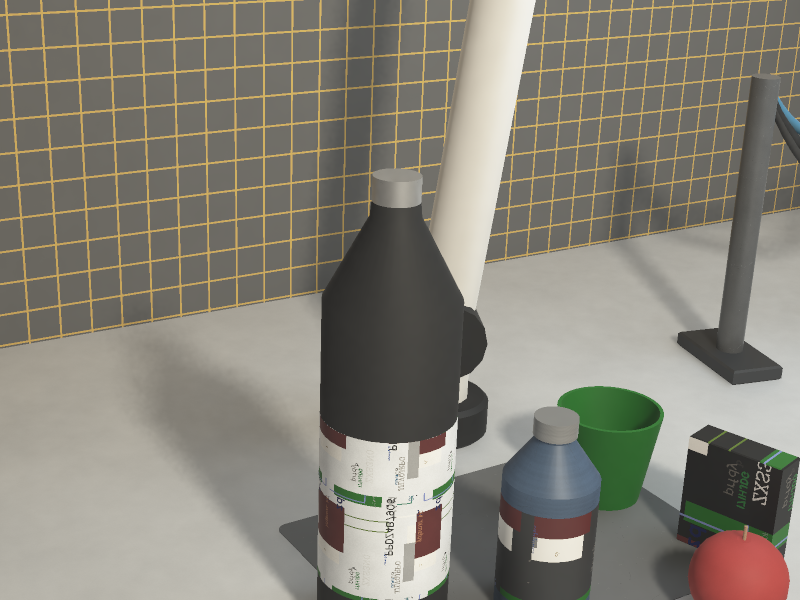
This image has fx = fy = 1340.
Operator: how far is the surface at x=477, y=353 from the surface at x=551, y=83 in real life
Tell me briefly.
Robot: ~53.8 cm
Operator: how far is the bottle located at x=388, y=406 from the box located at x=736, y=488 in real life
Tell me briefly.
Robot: ~30.9 cm
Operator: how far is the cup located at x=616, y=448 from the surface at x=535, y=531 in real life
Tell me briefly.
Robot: ~16.9 cm
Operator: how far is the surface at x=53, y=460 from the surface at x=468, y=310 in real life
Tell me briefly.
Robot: ~36.3 cm
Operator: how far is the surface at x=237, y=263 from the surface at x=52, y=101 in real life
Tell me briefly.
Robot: ~26.7 cm
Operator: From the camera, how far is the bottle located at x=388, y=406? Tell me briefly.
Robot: Approximately 80.2 cm.
